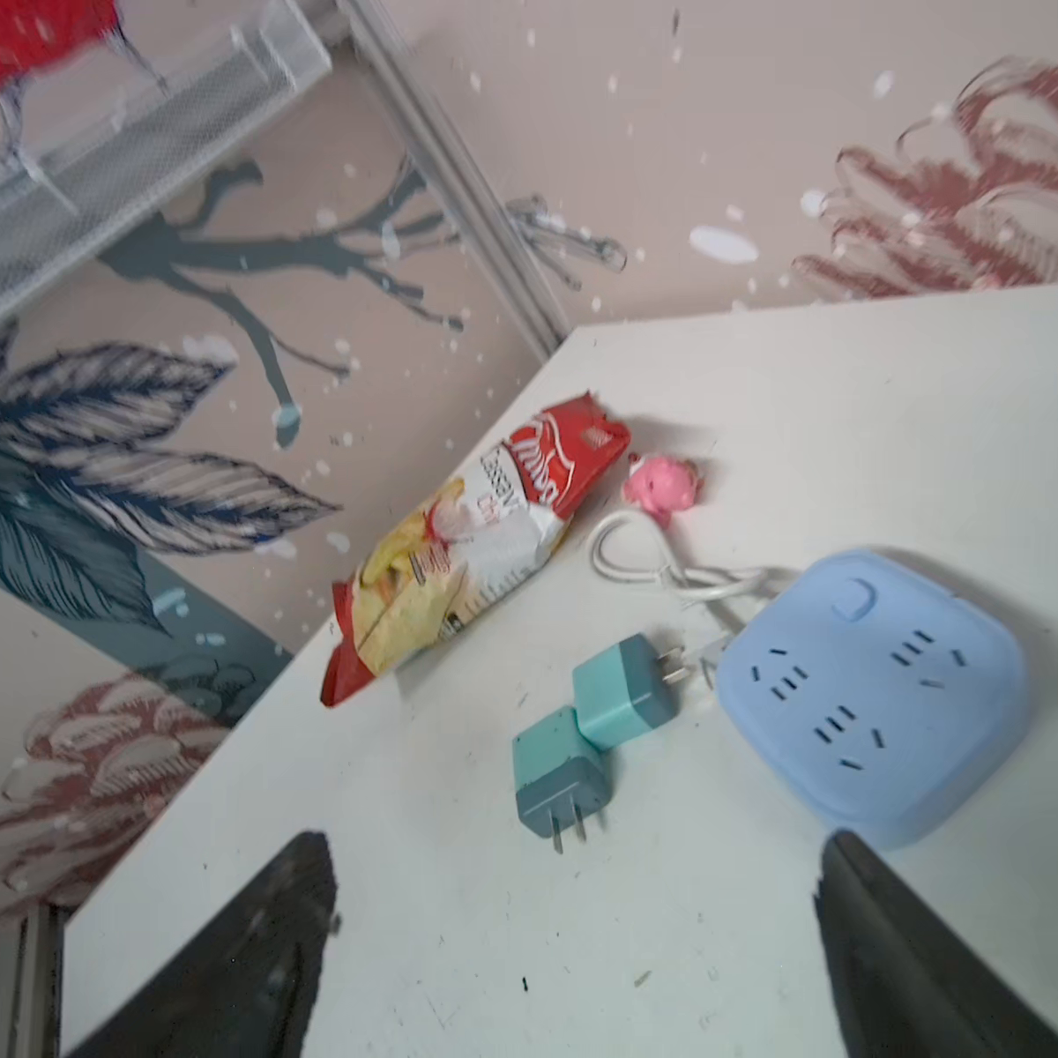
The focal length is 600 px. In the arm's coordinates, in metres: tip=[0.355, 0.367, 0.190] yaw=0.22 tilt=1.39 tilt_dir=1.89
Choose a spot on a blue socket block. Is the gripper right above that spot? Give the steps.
Blue socket block: pixel (875, 697)
Going straight down, the gripper lands: below the image
Gap right in the image ≈ 0.056 m
Gap up in the image ≈ 0.096 m
Image right, in the arm's axes = (cos(yaw), sin(yaw)) = (cos(0.22), sin(0.22)) = (0.976, 0.218)
Image up, in the arm's axes = (-sin(yaw), cos(yaw)) = (-0.218, 0.976)
Move = gap right * image right + gap up * image up = 0.056 * (0.976, 0.218) + 0.096 * (-0.218, 0.976) = (0.034, 0.106) m
Target = tip + move = (0.355, 0.367) + (0.034, 0.106) = (0.389, 0.473) m
Distance to move = sqrt(0.034^2 + 0.106^2) = 0.111 m
Lined up (within 0.02 m)? 0.111 >= 0.02, so no
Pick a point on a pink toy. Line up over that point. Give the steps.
Pink toy: pixel (662, 481)
Going straight down, the gripper lands: below the image
Gap right in the image ≈ -0.008 m
Gap up in the image ≈ 0.272 m
Image right, in the arm's axes = (cos(yaw), sin(yaw)) = (cos(0.22), sin(0.22)) = (0.976, 0.218)
Image up, in the arm's axes = (-sin(yaw), cos(yaw)) = (-0.218, 0.976)
Move = gap right * image right + gap up * image up = -0.008 * (0.976, 0.218) + 0.272 * (-0.218, 0.976) = (-0.067, 0.264) m
Target = tip + move = (0.355, 0.367) + (-0.067, 0.264) = (0.288, 0.631) m
Distance to move = sqrt((-0.067)^2 + 0.264^2) = 0.272 m
Already lined up (within 0.02 m)? 0.272 >= 0.02, so no
